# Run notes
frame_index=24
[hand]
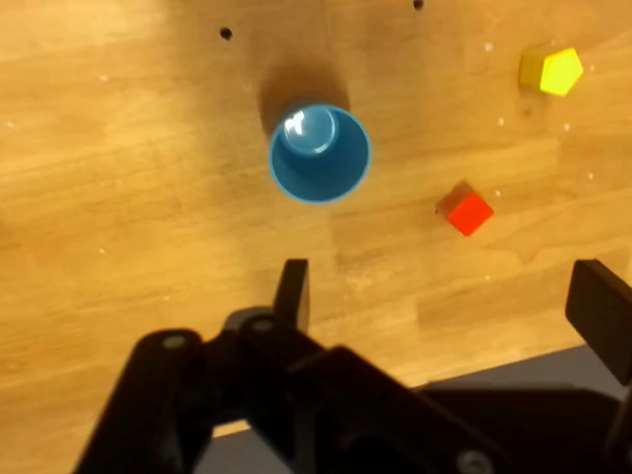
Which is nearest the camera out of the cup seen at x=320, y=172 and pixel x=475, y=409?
Pixel x=475, y=409 is closer to the camera.
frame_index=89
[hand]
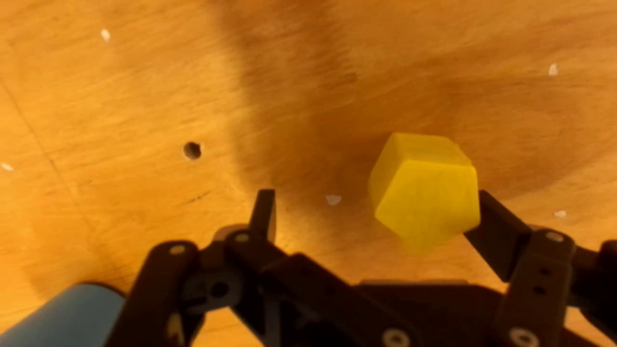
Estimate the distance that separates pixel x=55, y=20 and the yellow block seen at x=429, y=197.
Looks like 18.4 centimetres.
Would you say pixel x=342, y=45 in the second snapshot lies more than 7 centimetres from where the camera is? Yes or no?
yes
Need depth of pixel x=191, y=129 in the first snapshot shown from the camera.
Estimated at 43.7 centimetres.
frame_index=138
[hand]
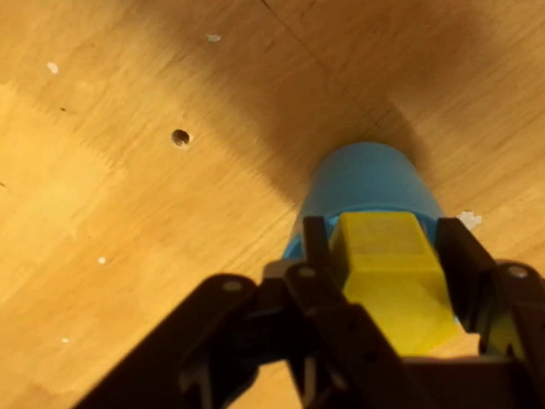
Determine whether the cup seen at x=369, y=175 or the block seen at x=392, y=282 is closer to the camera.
The block is nearer the lens.
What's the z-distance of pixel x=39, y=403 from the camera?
38.6 centimetres.
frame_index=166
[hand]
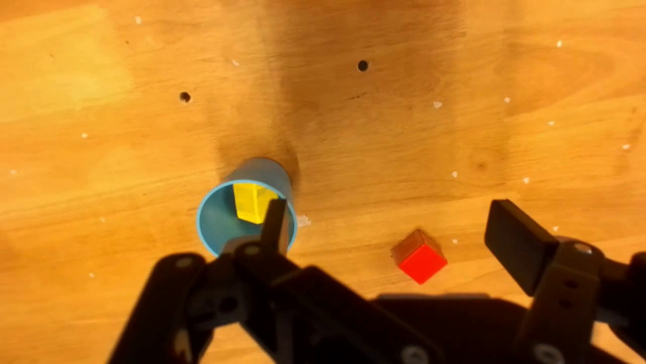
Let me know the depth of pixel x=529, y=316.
Its depth is about 7.8 centimetres.
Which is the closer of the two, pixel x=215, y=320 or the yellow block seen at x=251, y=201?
It's pixel x=215, y=320.
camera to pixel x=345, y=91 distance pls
Close to 33.1 centimetres.
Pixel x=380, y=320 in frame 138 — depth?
The depth is 13.9 centimetres.
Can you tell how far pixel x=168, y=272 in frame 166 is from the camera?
Pixel x=168, y=272 in frame 166 sits about 10.0 centimetres away.
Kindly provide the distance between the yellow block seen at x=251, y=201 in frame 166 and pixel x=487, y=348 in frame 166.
It's about 28.9 centimetres.
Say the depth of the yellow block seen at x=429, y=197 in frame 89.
It's about 12.8 centimetres away.
